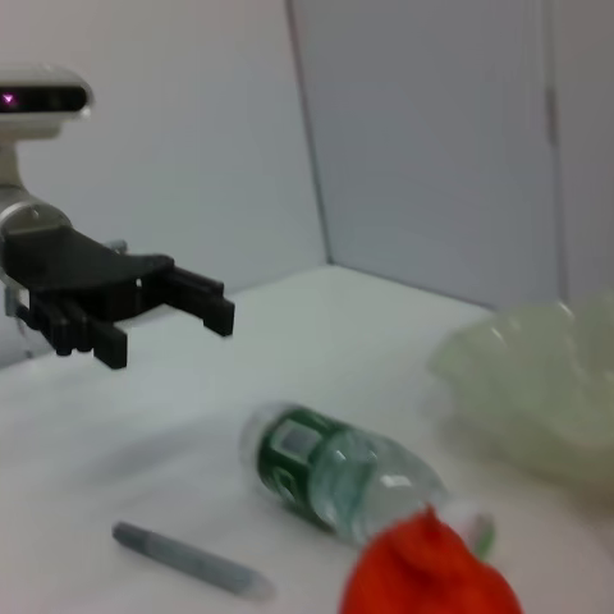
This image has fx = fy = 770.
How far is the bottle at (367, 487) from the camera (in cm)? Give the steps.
Actual span ≈ 6.1 cm
Endpoints: (342, 538), (391, 440)
Apparent span = √((391 − 342)² + (538 − 440)²) = 110 px
Depth = focal length × actual span ÷ apparent span = 770 × 6.1 ÷ 110 = 42.7 cm
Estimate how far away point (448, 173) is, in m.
0.751
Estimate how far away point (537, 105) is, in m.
0.624
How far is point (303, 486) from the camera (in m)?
0.446
